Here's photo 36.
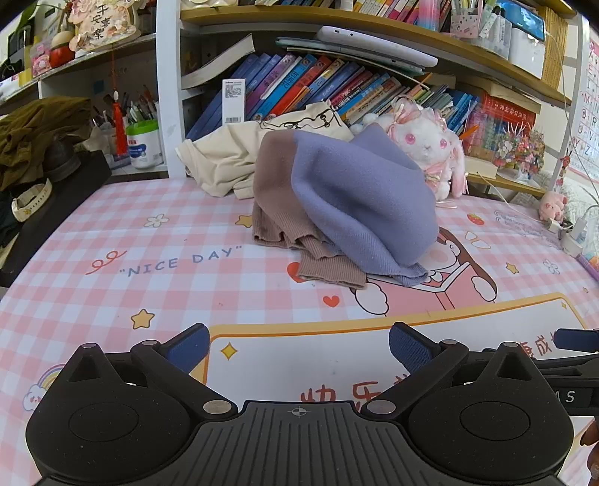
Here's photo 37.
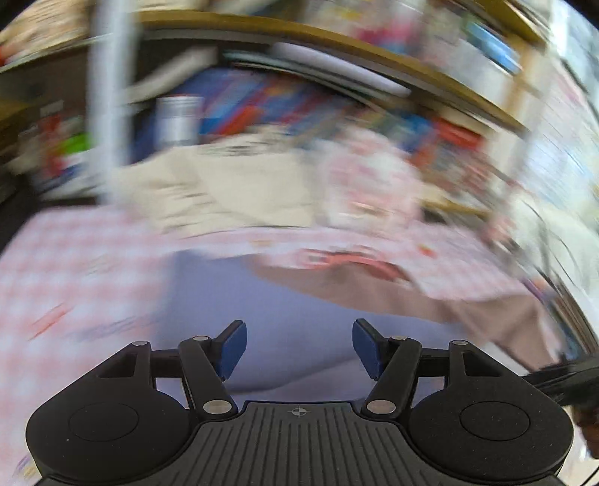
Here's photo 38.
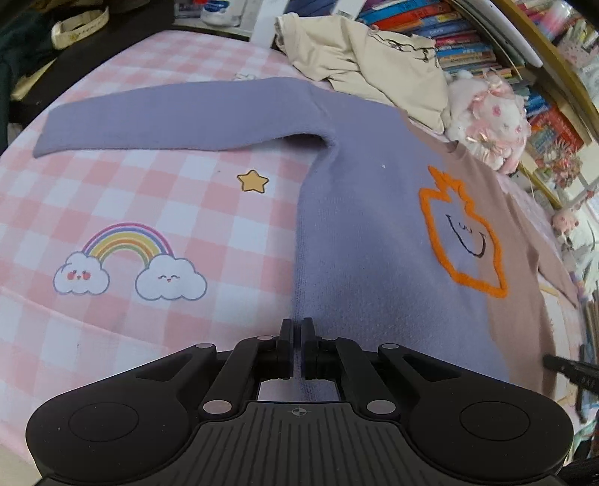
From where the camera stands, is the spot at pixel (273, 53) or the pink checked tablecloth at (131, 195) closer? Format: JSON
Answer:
{"answer": "pink checked tablecloth at (131, 195)"}
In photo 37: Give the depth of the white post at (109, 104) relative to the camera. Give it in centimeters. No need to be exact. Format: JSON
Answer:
{"answer_cm": 30}
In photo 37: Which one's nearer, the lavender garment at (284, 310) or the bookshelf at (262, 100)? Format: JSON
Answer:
{"answer": "lavender garment"}
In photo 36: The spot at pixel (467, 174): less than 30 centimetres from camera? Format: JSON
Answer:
{"answer": false}
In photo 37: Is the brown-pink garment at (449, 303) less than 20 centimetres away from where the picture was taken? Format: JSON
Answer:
{"answer": false}
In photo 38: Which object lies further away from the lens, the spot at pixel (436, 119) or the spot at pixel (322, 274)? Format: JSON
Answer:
{"answer": "spot at pixel (436, 119)"}
